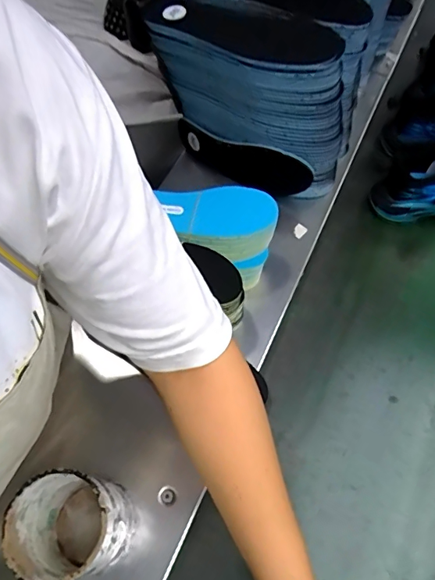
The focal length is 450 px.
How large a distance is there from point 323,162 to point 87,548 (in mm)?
514

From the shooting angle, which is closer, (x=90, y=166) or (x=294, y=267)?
(x=90, y=166)

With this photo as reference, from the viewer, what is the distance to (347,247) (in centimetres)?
62.2

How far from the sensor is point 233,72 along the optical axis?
513mm

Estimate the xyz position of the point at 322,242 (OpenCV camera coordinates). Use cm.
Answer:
(14.2, -6.4, 60.9)

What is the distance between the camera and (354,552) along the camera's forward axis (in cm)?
44.8

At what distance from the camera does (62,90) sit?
208 millimetres

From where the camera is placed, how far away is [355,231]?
0.638 meters

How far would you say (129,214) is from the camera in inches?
9.66

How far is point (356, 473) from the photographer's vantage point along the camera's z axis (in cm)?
48.1

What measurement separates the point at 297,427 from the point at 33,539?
28.4 cm

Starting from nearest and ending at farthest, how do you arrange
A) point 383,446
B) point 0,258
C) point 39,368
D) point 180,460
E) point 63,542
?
point 0,258
point 39,368
point 63,542
point 383,446
point 180,460

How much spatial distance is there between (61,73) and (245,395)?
0.220 metres

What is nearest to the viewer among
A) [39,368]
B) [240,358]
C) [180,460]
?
[39,368]

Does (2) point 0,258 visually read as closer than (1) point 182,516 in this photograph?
Yes

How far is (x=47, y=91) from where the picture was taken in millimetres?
201

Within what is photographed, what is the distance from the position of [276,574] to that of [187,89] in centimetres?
53.8

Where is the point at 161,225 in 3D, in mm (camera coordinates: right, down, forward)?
(-34, -39, 270)

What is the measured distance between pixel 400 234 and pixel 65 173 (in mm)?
543

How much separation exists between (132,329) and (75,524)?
27.5 cm

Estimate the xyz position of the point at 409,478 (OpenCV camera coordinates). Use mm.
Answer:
(203, 199, 476)

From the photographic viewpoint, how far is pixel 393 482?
47.5 centimetres

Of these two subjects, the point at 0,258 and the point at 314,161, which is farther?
the point at 314,161
